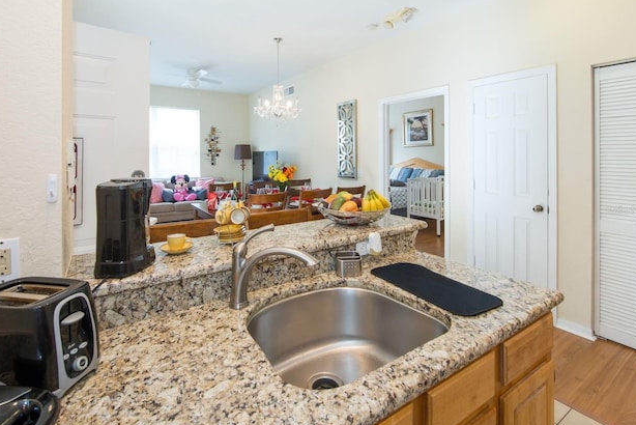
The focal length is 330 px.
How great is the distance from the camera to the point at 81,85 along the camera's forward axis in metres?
1.88

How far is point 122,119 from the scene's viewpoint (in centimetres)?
204

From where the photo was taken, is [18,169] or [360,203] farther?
[360,203]

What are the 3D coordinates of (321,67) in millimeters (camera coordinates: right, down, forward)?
(56, -2231, 5084)

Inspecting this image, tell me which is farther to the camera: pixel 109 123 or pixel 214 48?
pixel 214 48

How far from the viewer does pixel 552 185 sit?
2.57m

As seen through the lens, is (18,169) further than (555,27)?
No

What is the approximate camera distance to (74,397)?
65 centimetres

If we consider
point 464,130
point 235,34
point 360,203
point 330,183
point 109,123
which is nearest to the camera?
point 360,203

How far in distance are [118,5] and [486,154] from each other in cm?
372

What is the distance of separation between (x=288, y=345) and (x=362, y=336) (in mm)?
269

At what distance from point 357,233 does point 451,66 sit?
2.67 meters

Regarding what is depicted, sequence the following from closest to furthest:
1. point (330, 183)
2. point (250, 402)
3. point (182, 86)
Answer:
point (250, 402), point (330, 183), point (182, 86)

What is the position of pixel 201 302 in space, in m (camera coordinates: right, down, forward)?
(-0.37, 0.29, 1.06)

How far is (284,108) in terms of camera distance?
4.68 m

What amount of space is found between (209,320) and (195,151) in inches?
267

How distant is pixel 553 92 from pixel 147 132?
2961 mm

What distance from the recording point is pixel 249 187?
5.27 metres

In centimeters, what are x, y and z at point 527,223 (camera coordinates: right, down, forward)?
(175, 9, 275)

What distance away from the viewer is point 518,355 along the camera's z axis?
3.11ft

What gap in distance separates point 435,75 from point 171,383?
3.61 meters

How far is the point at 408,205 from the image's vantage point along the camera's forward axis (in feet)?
19.9

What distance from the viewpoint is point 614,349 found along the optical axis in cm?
227
